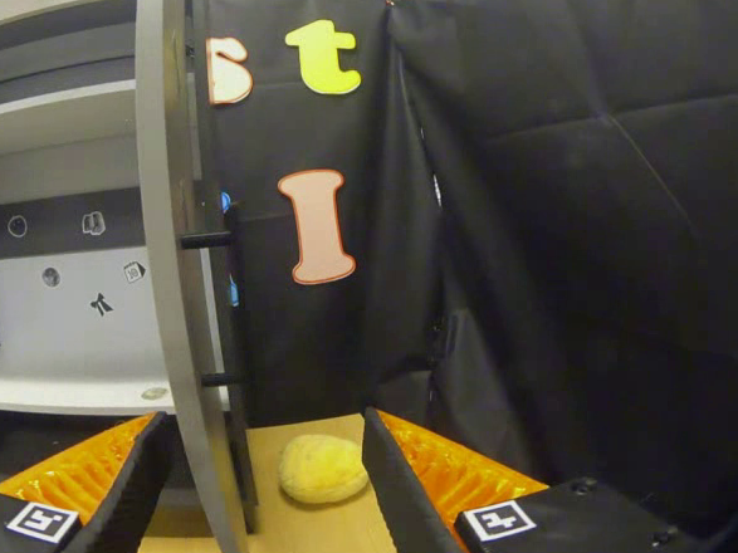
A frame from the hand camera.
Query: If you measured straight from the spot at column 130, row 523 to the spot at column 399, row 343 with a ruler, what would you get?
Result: They're about 102.6 centimeters apart.
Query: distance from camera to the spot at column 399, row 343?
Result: The spot at column 399, row 343 sits about 108.6 centimeters away.
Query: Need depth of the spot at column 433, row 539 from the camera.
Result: I'd estimate 7.5 centimeters.
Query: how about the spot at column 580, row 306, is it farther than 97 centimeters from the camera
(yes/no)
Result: no
